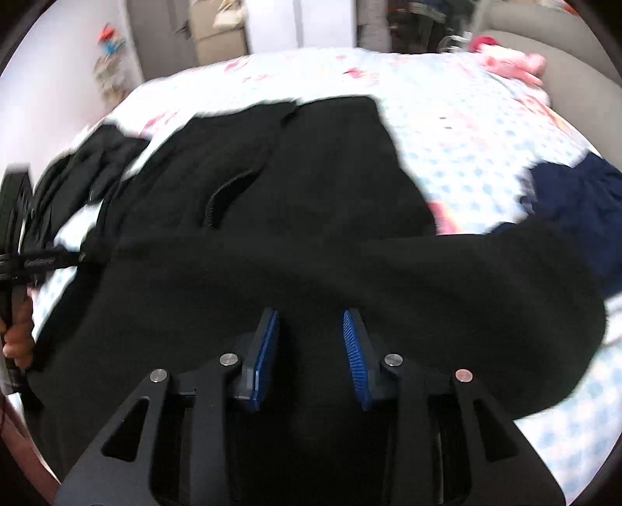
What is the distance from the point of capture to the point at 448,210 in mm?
225

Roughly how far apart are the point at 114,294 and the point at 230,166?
194 mm

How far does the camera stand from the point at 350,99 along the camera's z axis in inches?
13.67

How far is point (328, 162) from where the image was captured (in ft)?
0.82

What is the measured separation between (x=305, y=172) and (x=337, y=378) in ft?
0.66

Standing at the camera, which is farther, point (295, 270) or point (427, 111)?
point (427, 111)

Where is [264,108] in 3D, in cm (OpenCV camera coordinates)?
(-8.0, -26.6, 36.5)

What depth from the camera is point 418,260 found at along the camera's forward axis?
14.6cm

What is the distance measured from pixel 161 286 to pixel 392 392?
0.15m

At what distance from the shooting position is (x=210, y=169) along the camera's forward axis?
0.860ft

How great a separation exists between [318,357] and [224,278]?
0.07 meters

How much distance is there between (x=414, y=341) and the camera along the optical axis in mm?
122

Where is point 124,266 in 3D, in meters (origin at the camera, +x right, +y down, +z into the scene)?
(-0.153, 0.008, 0.156)

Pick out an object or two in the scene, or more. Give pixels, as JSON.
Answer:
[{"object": "navy garment", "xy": [575, 210]}]

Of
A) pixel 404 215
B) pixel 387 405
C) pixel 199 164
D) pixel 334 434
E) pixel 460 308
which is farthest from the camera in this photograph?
pixel 199 164

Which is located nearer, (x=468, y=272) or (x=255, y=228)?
(x=468, y=272)

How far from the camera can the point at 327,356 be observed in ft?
0.39

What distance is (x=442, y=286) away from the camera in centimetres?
13.7
